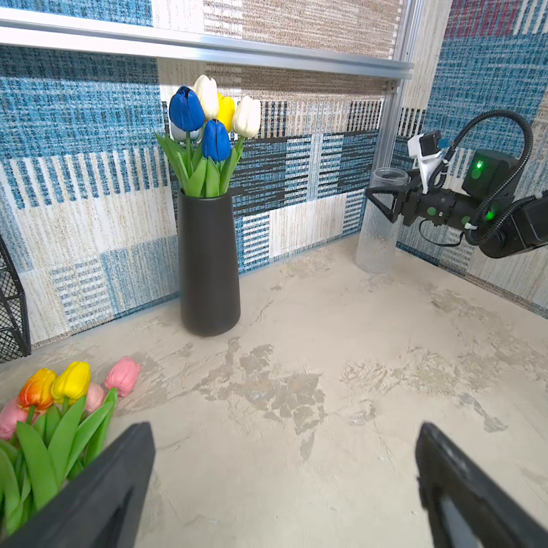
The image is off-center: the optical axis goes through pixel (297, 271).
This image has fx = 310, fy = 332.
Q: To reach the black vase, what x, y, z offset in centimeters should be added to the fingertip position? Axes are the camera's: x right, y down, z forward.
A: [-10.0, -10.7, 31.5]
